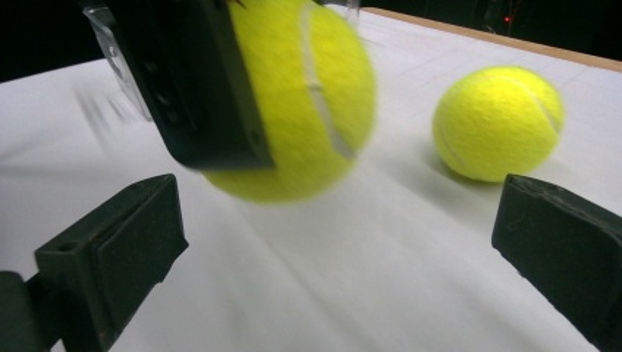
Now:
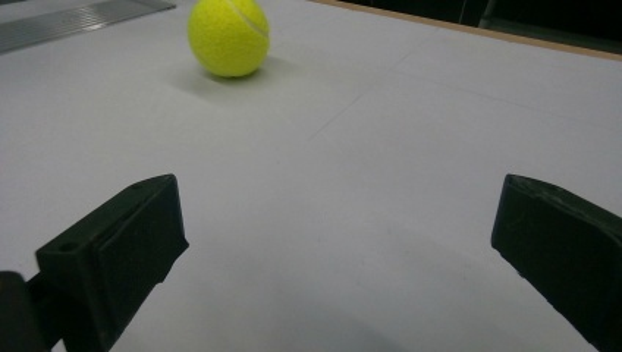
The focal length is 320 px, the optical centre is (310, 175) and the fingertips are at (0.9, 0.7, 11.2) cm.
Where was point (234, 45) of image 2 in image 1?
[506, 142]
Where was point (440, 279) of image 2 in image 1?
out of view
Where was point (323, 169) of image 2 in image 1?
out of view
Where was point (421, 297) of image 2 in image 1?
out of view
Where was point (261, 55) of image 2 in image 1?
[539, 159]
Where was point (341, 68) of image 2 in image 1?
out of view
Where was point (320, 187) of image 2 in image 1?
out of view
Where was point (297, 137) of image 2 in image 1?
out of view
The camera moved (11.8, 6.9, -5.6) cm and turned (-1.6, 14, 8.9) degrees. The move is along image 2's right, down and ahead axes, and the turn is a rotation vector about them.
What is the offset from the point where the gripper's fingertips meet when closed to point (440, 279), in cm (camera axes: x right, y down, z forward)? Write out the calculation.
Match in image 1: out of view, so can't triangulate
Depth ≈ 13.8 cm
Right of the camera = (x − centre x) × depth ÷ focal length = (440 − 310) × 13.8 ÷ 320 = 5.6 cm
Down from the camera = (y − centre y) × depth ÷ focal length = (279 − 175) × 13.8 ÷ 320 = 4.5 cm
From the fingertips = (right, down, depth) − fingertips = (5.6, 4.5, 13.8) − (0.9, 0.7, 11.2) = (4.7, 3.8, 2.6) cm
If I closed now, would that point be between the fingertips? no
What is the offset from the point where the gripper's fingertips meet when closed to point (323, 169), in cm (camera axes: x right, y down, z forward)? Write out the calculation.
Match in image 1: out of view, so can't triangulate
Depth ≈ 19.0 cm
Right of the camera = (x − centre x) × depth ÷ focal length = (323 − 310) × 19.0 ÷ 320 = 0.8 cm
Down from the camera = (y − centre y) × depth ÷ focal length = (169 − 175) × 19.0 ÷ 320 = -0.4 cm
From the fingertips = (right, down, depth) − fingertips = (0.8, -0.4, 19.0) − (0.9, 0.7, 11.2) = (-0.1, -1.1, 7.8) cm
If I closed now, would that point be between the fingertips? no
